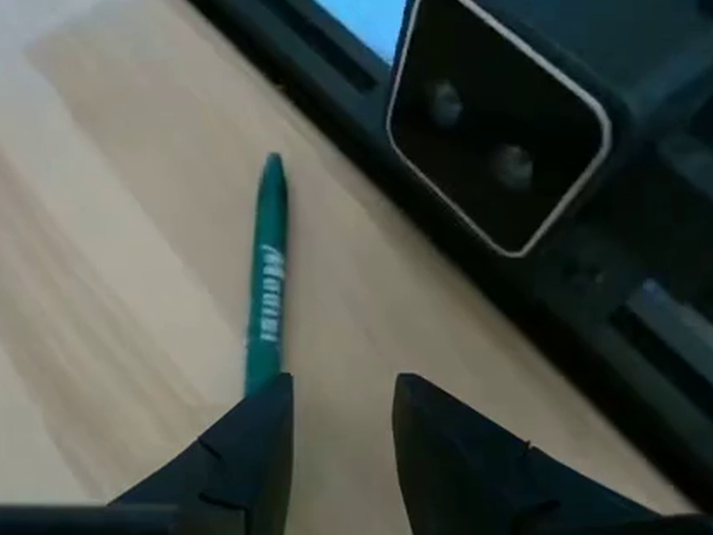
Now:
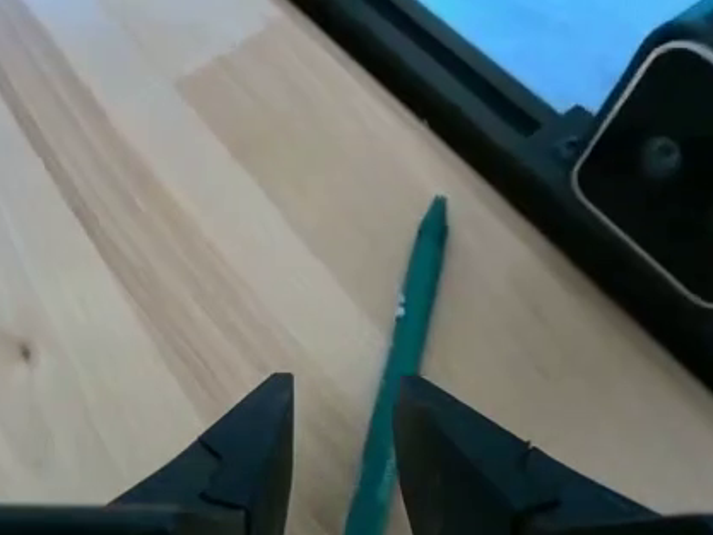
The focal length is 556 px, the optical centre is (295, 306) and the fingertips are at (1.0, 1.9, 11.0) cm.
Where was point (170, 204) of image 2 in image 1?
[10, 174]
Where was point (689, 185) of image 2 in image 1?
[471, 132]
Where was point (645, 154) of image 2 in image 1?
[435, 101]
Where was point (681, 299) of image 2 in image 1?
[487, 249]
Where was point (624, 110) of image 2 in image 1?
[410, 53]
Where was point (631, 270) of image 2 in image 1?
[448, 223]
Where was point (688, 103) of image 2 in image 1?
[455, 45]
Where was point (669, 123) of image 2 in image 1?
[445, 66]
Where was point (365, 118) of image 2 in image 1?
[207, 76]
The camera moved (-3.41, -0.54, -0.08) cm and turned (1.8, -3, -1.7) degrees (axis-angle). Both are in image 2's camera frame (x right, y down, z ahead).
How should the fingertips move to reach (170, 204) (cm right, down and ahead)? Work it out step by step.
In image 1: (10, 174)
Lens distortion: small
Corrected for the turn = (10, 174) rotated by (-1.8, 3, 1.7) degrees = (51, 188)
Parallax in x = 51 - 170 = -119 px
Pixels from centre = 51 - 295 = -244 px
Depth = (focal length × move right - pixels from centre × move ahead) / parallax = (556 × (-3.41) - (-244) × (-0.08)) / (-119) = (-1895.96 - 19.52) / (-119) = -1915.48 / (-119) = 16.1 cm
Right of the camera = (x - centre x) × depth / focal length = (170 - 295) × 16.1 / 556 = -3.6 cm
Down from the camera = (y - centre y) × depth / focal length = (204 - 306) × 16.1 / 556 = -3.0 cm
From the fingertips = (right, down, depth) - fingertips = (-3.6, -3.0, 16.1) - (1.0, 1.9, 11.0) = (-4.6, -4.9, 5.1) cm
Would the fingertips close on that exact spot? no
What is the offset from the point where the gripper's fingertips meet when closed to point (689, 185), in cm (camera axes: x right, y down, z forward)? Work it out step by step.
In image 1: (471, 132)
Lens distortion: small
Corrected for the turn = (471, 132) rotated by (-1.8, 3, 1.7) degrees = (507, 154)
Parallax in x = 507 - 689 = -182 px
Pixels from centre = 507 - 295 = 212 px
Depth = (focal length × move right - pixels from centre × move ahead) / parallax = (556 × (-3.41) - 212 × (-0.08)) / (-182) = (-1895.96 - (-16.96)) / (-182) = -1879 / (-182) = 10.3 cm
Right of the camera = (x - centre x) × depth / focal length = (689 - 295) × 10.3 / 556 = 7.3 cm
Down from the camera = (y - centre y) × depth / focal length = (185 - 306) × 10.3 / 556 = -2.2 cm
From the fingertips = (right, down, depth) - fingertips = (7.3, -2.2, 10.3) - (1.0, 1.9, 11.0) = (6.3, -4.1, -0.7) cm
Would the fingertips close on that exact spot? no
